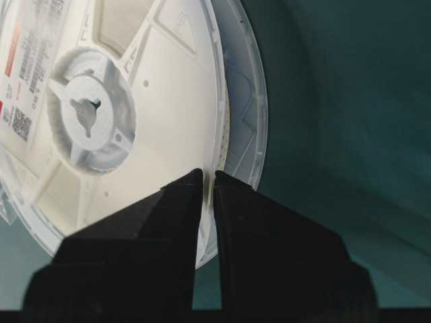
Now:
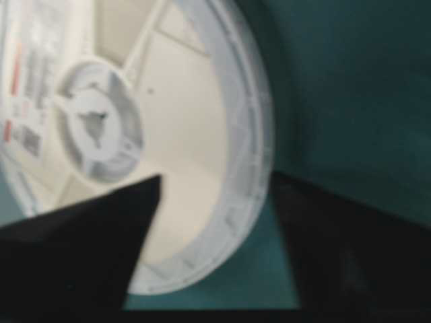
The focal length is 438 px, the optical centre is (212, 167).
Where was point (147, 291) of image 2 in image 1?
out of view
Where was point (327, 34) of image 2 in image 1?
out of view
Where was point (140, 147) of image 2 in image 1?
moved
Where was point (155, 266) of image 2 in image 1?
out of view
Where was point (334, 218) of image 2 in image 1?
on the gripper
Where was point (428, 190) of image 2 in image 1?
out of view
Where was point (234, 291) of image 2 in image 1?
out of view
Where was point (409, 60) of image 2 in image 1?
out of view
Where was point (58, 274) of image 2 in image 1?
on the gripper
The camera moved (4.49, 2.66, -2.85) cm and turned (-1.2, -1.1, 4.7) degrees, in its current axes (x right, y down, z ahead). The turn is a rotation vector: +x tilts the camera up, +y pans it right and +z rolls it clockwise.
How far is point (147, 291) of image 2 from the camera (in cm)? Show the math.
Same point in image 1: out of view, so can't triangulate
Depth: about 21.3 cm
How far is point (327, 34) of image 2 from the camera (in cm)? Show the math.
Same point in image 1: out of view, so can't triangulate
Depth: about 14.6 cm
